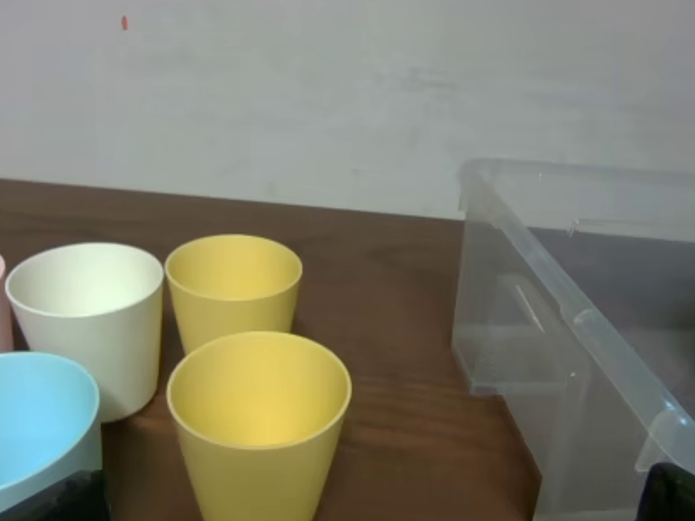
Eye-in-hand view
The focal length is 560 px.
If the image were flipped top to bottom before planning, on which side, right or left, would the pale white cup at pixel (84, 287) appear? Left.
If a printed copy of the photo were rotated by 180 degrees twice, where would the container at pixel (601, 246) be, left or right? Right.
A point one quarter of the way from the pale white cup at pixel (84, 287) toward the yellow cup at pixel (260, 386) lies on which side of the pale white cup at pixel (84, 287), left or right? Right.
